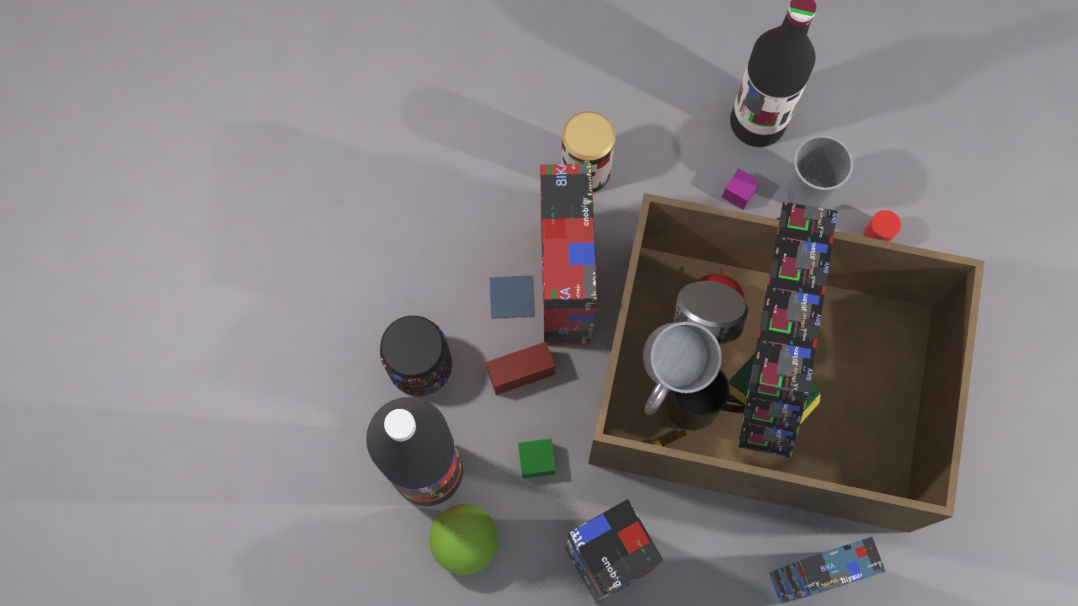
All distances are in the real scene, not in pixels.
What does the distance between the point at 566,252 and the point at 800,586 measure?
1.472ft

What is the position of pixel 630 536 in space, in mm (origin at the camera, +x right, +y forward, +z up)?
(97, 1310, -248)

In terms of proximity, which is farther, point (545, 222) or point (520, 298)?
point (520, 298)

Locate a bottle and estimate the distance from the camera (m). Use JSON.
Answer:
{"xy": [775, 78], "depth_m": 1.470}

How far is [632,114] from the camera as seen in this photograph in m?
1.667

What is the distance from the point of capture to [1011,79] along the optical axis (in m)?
1.678

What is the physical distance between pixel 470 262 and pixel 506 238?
0.057m

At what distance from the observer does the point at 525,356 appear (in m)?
1.523

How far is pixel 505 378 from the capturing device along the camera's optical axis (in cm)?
151.6

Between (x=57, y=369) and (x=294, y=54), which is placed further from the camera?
(x=294, y=54)

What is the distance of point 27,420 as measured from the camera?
1553 millimetres

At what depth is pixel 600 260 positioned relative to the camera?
160.8 centimetres

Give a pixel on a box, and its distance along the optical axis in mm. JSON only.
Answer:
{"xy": [612, 550], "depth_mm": 1306}

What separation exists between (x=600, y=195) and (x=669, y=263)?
5.13 inches

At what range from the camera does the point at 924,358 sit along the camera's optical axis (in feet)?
5.139

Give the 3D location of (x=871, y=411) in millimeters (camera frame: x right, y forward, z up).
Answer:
(416, 1547, -137)

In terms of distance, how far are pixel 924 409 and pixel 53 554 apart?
108.1 centimetres

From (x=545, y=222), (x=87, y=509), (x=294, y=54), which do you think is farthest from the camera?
(x=294, y=54)

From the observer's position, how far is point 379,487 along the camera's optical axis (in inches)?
60.11
